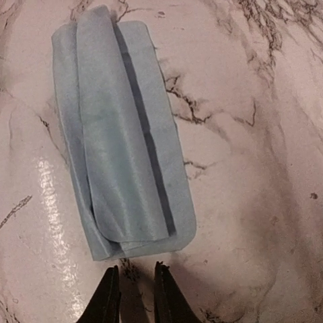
[INFO] the folded blue cloth located at column 119, row 135 forward distance from tips along the tool axis: 4 cm
[INFO] alignment offset from the gripper axis to the folded blue cloth located at column 119, row 135: Left by 1 cm, then up by 5 cm
